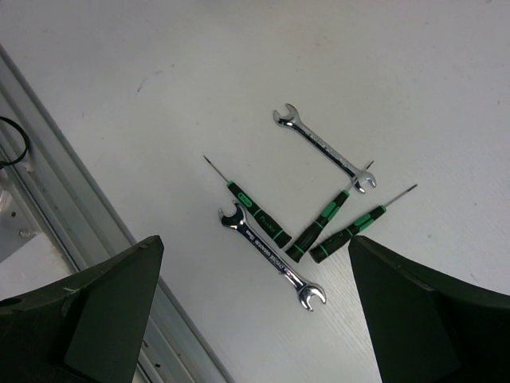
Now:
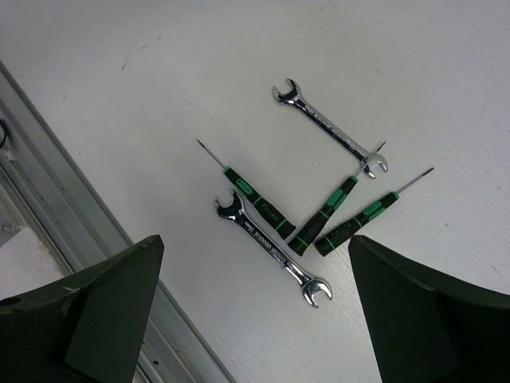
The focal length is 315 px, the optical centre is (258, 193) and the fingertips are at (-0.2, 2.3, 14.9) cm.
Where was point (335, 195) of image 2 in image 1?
[329, 207]
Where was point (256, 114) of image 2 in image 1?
[258, 134]
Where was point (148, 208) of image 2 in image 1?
[156, 216]
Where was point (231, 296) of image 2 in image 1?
[231, 300]
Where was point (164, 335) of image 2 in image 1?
[167, 338]
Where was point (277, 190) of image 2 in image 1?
[275, 203]
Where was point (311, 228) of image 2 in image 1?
[307, 237]
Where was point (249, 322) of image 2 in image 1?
[248, 325]
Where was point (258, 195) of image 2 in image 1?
[258, 208]
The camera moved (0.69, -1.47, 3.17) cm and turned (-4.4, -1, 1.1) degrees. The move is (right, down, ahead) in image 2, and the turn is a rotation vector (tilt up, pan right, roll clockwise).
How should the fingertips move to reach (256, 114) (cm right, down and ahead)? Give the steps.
In image 1: (258, 134)
Lens distortion: small
Corrected for the turn = (258, 134) rotated by (4.4, 1, -1.1) degrees = (262, 108)
Parallax in x = 262 − 256 = 6 px, too small to triangulate
Depth by eye ≈ 34.7 cm
Right of the camera = (x − centre x) × depth ÷ focal length = (256 − 258) × 34.7 ÷ 315 = -0.2 cm
Down from the camera = (y − centre y) × depth ÷ focal length = (114 − 193) × 34.7 ÷ 315 = -8.7 cm
Offset = (right, down, depth) − fingertips = (-0.2, -8.7, 34.7) − (-0.2, 2.3, 14.9) = (0.0, -11.0, 19.8) cm
Between the fingers? no
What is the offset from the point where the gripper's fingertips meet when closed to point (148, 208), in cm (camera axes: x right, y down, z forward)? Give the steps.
In image 1: (156, 216)
Lens distortion: small
Corrected for the turn = (156, 216) rotated by (4.4, 1, -1.1) degrees = (163, 194)
Parallax in x = 163 − 148 = 15 px
Pixels from centre = 163 − 258 = -95 px
Depth = (focal length × move right − pixels from centre × move ahead) ÷ parallax = (315 × 0.69 − (-95) × 3.17) ÷ 15 = (217.35 − (-301.15)) ÷ 15 = 518.5 ÷ 15 = 34.6 cm
Right of the camera ≈ -12.2 cm
Down from the camera ≈ 1.7 cm
Offset = (right, down, depth) − fingertips = (-12.2, 1.7, 34.6) − (-0.2, 2.3, 14.9) = (-12.0, -0.6, 19.7) cm
Between the fingers? no
